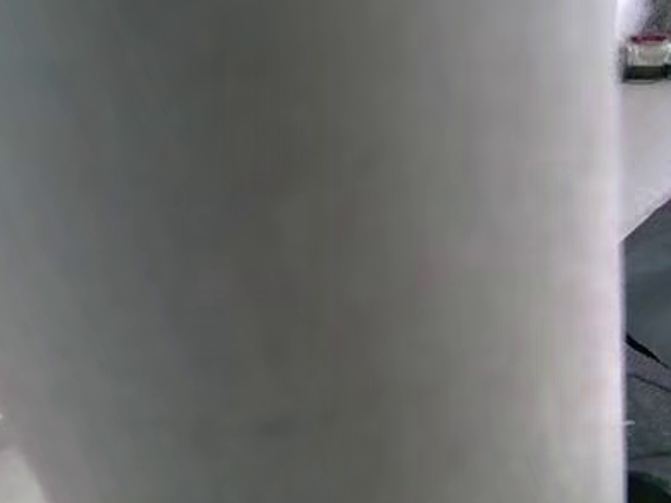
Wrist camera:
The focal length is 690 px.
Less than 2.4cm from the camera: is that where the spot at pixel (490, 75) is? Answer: Nope
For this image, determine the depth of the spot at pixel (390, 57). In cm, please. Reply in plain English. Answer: Measured from the camera, the spot at pixel (390, 57) is 4.4cm away.
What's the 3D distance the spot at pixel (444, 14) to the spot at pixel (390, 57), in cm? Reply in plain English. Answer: Taking depth into account, the spot at pixel (444, 14) and the spot at pixel (390, 57) are 0.4cm apart.
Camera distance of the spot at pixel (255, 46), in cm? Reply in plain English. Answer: Along the camera's viewing axis, the spot at pixel (255, 46) is 4.2cm out.
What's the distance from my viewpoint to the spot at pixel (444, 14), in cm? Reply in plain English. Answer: The spot at pixel (444, 14) has a depth from the camera of 4.4cm.
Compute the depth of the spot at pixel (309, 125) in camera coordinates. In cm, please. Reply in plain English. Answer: Looking through the camera, the spot at pixel (309, 125) is about 4.4cm away.
